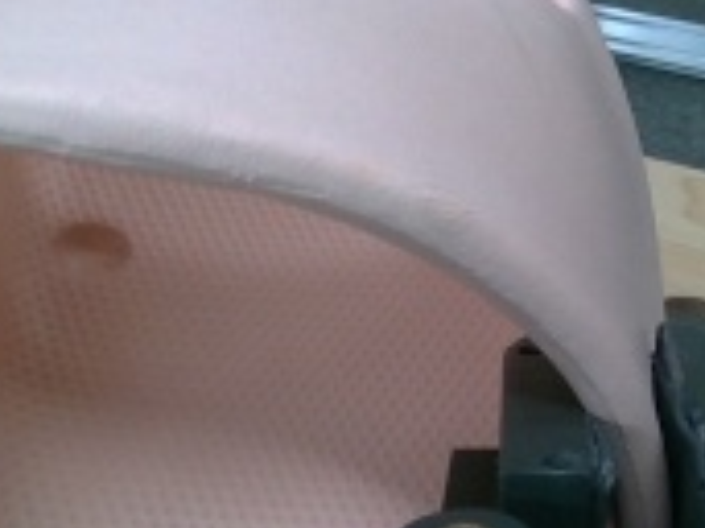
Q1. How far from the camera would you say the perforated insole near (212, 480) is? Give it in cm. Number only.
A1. 17.2

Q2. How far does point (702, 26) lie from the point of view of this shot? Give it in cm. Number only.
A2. 121.4

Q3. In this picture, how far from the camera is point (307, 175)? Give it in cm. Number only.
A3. 7.9

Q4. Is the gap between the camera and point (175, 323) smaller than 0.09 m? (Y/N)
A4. N

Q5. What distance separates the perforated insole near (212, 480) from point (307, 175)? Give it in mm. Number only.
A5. 107

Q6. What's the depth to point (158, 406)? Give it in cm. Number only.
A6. 18.0

